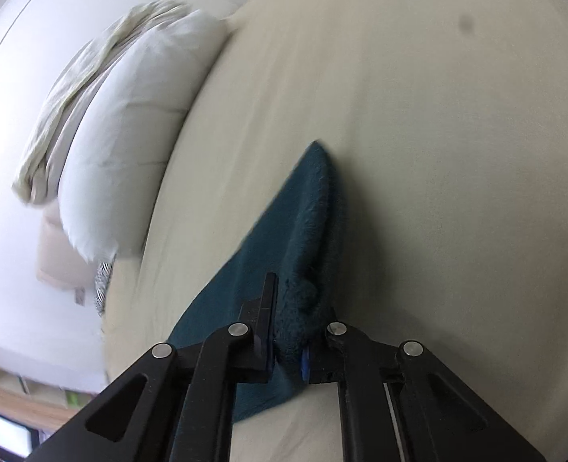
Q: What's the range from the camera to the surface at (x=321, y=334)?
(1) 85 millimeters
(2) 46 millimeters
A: 1
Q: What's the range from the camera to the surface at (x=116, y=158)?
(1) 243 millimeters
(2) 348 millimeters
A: 2
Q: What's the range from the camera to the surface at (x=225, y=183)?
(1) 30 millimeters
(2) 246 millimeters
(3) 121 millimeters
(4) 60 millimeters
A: 2
